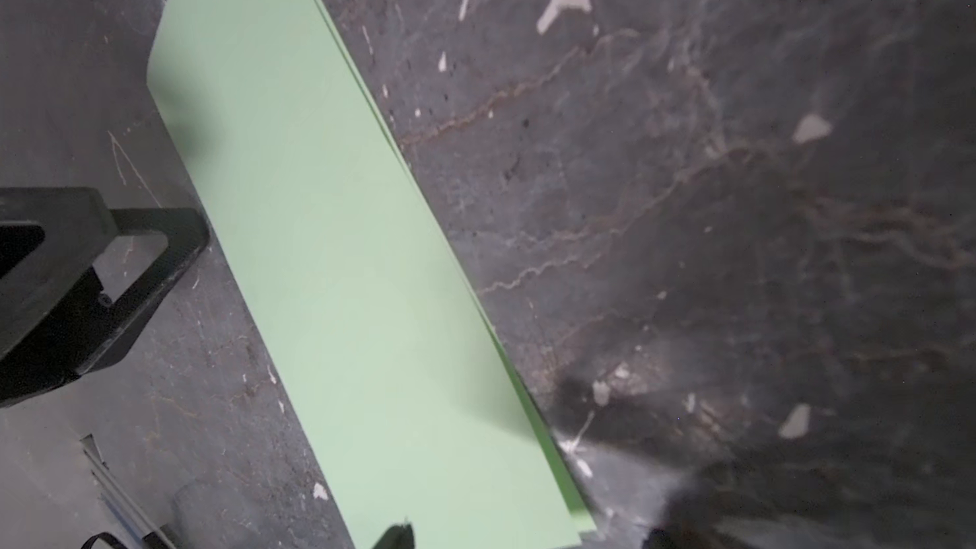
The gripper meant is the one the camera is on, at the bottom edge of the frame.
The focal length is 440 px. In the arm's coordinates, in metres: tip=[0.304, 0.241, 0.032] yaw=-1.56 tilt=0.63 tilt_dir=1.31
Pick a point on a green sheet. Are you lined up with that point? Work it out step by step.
Green sheet: at (432, 446)
Going straight down, the gripper lands at: (570, 489)
Error right in the image ≈ -0.048 m
Error up in the image ≈ -0.006 m, ignoring height (the point only appears above the landing spot because of the viewpoint)
Image right, in the arm's axes = (cos(yaw), sin(yaw)) = (cos(-1.56), sin(-1.56)) = (0.011, -1.000)
Image up, in the arm's axes = (-sin(yaw), cos(yaw)) = (1.000, 0.011)
Move = error right · image right + error up · image up = -0.048 · (0.011, -1.000) + (-0.006) · (1.000, 0.011) = (-0.007, 0.048) m
New position = tip + move = (0.304, 0.241) + (-0.007, 0.048) = (0.297, 0.289) m
Distance to move = √((-0.007)² + 0.048²) = 0.049 m
Lined up (within 0.02 m)? 0.049 ≥ 0.02, so no
